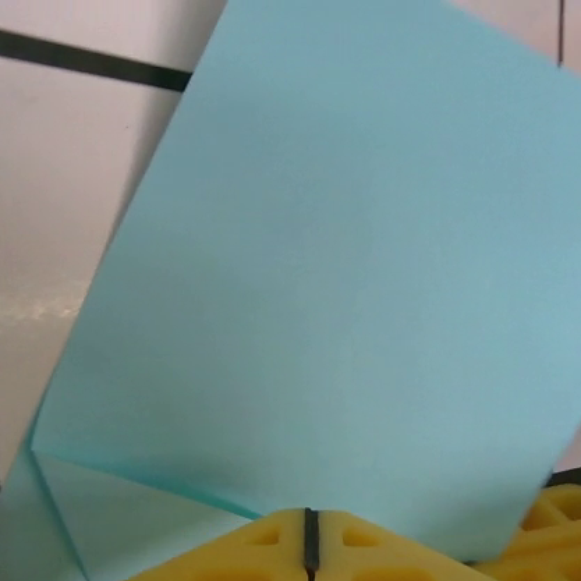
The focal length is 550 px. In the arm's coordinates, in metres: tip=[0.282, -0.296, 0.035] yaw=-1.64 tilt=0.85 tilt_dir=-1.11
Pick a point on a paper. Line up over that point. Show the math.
Paper: at (392, 254)
Where the gripper would land: (250, 511)
Offset right in the image ≈ 0.020 m
Offset up in the image ≈ 0.048 m
Image right, in the arm's axes = (cos(yaw), sin(yaw)) = (cos(-1.64), sin(-1.64)) = (-0.069, -0.998)
Image up, in the arm's axes = (-sin(yaw), cos(yaw)) = (0.998, -0.069)
Move = offset right · image right + offset up · image up = 0.020 · (-0.069, -0.998) + 0.048 · (0.998, -0.069) = (0.047, -0.023) m
New position = tip + move = (0.282, -0.296) + (0.047, -0.023) = (0.329, -0.319) m
Distance to move = √(0.047² + (-0.023)²) = 0.052 m
Lined up before moving (within 0.02 m)? 0.052 ≥ 0.02, so no
